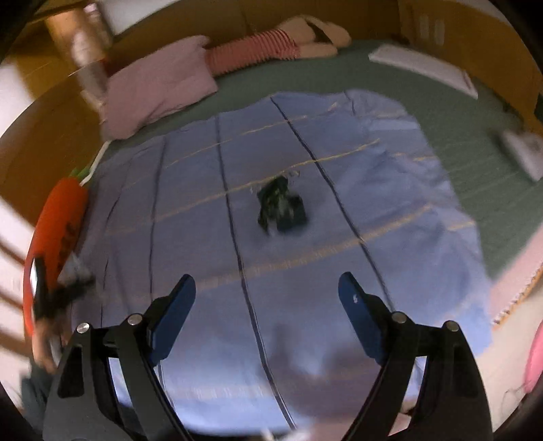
Not the length, the width: how wide is the dark crumpled wrapper? A rough figure will do. Say it as you would aloud.

Six centimetres.

If you measured from the camera, would the dark crumpled wrapper or the pink pillow be closer?

The dark crumpled wrapper.

The sheet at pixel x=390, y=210 or the striped plush toy: which one is nearer the camera?

The sheet.

